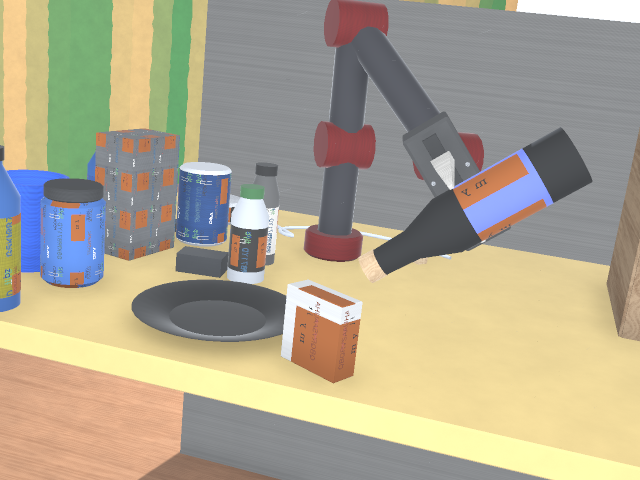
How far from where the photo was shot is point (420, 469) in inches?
60.92

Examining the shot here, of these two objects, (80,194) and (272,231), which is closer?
(80,194)

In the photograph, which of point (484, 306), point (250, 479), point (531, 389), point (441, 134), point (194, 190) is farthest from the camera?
point (250, 479)

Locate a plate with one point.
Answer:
[212, 310]

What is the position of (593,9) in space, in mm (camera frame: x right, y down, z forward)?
(1607, -1355, 4506)

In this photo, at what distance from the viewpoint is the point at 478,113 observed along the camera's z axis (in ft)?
4.453

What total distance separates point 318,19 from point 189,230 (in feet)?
1.739

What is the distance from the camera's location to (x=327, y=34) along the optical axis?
105.5 centimetres

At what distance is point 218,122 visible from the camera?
149.9 cm

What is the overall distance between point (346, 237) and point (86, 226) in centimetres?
37.7

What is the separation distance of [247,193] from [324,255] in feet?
0.635

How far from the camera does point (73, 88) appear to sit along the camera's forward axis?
4.005m

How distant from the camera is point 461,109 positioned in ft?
4.475

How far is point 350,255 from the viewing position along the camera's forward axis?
109.4 centimetres

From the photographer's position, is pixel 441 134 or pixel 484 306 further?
pixel 484 306

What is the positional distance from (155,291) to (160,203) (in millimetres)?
202

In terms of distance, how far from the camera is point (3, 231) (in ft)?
2.541

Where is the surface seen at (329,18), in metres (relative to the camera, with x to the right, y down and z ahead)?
(0.013, -0.303, 1.048)
